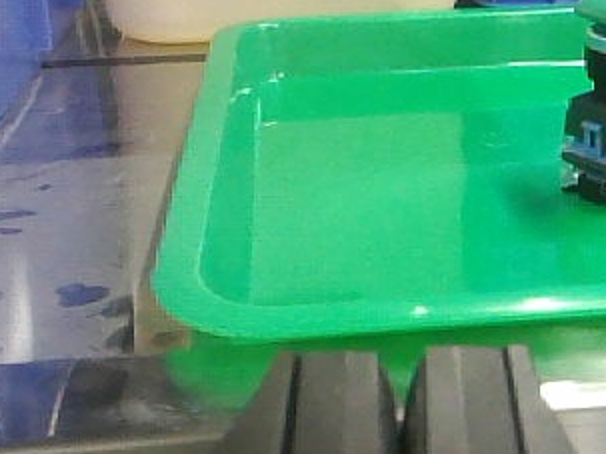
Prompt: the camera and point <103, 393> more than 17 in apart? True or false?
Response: False

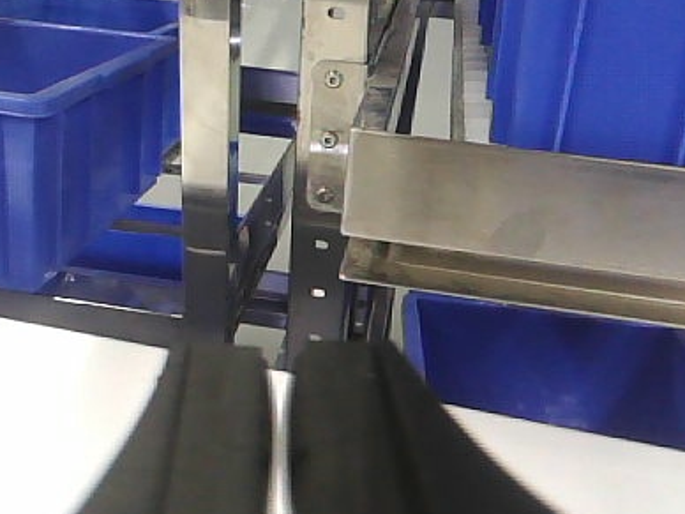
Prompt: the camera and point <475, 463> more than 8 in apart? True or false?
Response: False

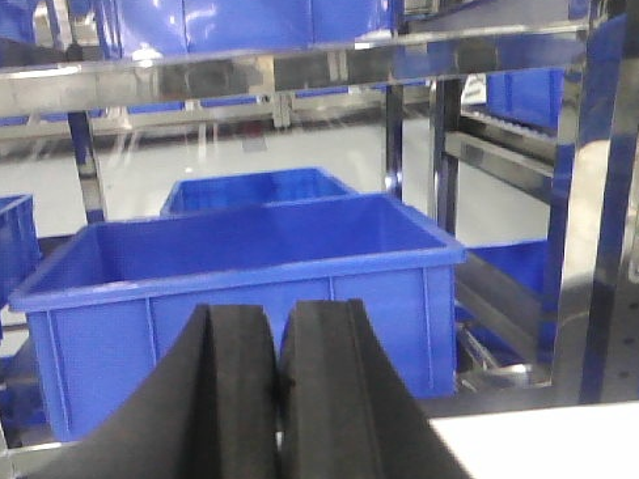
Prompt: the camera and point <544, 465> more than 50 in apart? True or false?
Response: False

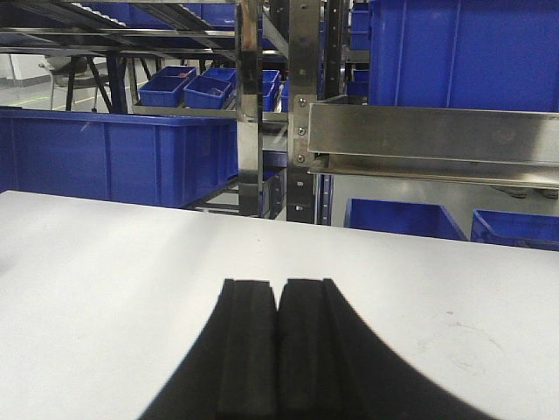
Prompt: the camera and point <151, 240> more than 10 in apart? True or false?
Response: True

